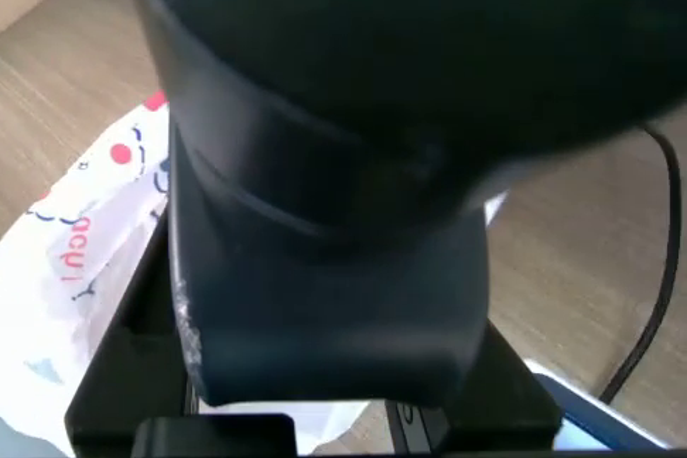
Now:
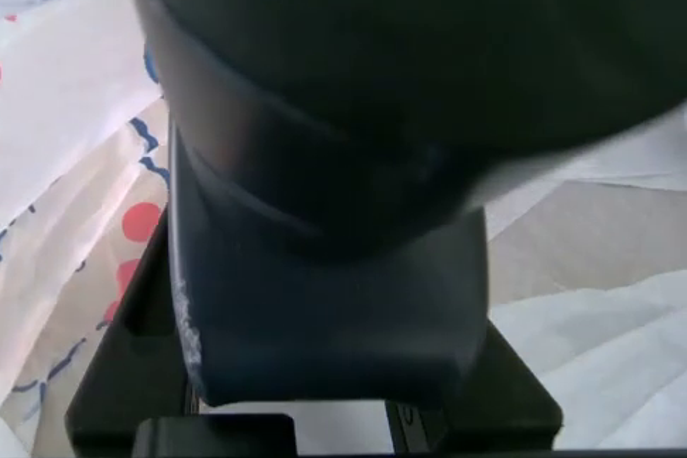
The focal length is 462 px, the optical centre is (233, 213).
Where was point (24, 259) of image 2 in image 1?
[116, 291]
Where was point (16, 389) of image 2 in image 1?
hidden
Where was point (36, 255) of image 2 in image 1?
[121, 288]
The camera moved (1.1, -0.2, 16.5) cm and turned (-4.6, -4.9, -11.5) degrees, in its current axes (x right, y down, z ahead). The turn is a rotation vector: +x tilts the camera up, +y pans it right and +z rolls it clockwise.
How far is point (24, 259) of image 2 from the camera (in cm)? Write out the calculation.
Match in image 1: (116, 291)
Lens distortion: small
With the camera's turn undone = (116, 291) rotated by (4.6, 4.9, 11.5) degrees = (149, 232)
Shift in x = 149 - 24 = 125 px
Pixels from centre = 149 - 233 = -84 px
Depth = (focal length * move right - pixels from centre * move ahead) / shift = (462 * 1.1 - (-84) * 16.5) / 125 = (508.2 - (-1386)) / 125 = 1894.2 / 125 = 15.2 cm
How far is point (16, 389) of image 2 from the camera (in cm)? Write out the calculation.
Match in image 1: hidden, so can't triangulate
Depth by eye ≈ 16.1 cm
